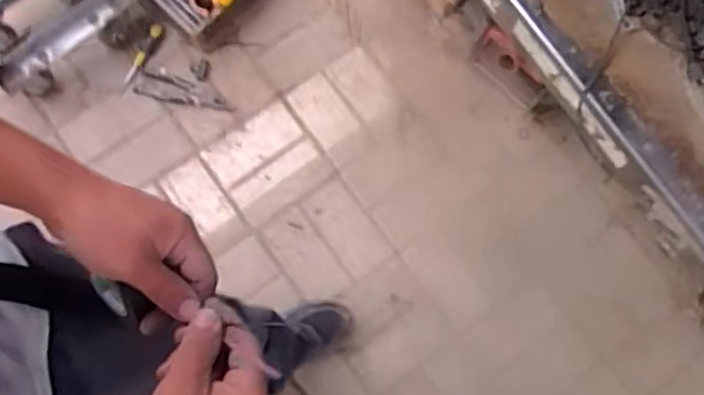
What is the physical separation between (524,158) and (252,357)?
3.452ft

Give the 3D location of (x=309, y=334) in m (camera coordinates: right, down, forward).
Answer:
(-0.076, 0.248, 1.294)

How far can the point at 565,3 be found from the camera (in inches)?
46.03

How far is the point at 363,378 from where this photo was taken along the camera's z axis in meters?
1.34

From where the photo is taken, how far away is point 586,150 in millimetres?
1399

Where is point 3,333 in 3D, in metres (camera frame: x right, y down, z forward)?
(-0.261, 0.103, 0.552)

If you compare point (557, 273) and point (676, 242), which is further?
point (557, 273)

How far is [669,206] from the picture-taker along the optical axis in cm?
111.7

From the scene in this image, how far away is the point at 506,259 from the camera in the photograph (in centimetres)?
136.0

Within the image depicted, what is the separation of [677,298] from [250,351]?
1125 millimetres

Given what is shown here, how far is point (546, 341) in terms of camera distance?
1.31m

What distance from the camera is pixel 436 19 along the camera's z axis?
1.49 meters

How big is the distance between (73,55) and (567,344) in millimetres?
1090

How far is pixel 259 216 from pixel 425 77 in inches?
17.50

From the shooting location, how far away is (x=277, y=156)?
142.5cm

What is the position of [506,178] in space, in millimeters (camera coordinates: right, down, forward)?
(304, -37, 1402)

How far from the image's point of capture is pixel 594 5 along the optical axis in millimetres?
1161

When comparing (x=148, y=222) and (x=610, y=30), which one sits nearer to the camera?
(x=148, y=222)

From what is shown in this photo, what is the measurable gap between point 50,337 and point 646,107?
92.8cm

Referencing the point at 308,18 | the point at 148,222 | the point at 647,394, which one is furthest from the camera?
the point at 308,18

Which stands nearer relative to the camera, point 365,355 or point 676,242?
point 676,242

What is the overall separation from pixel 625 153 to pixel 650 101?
0.09 meters

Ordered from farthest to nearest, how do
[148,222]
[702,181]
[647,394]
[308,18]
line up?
[308,18]
[647,394]
[702,181]
[148,222]
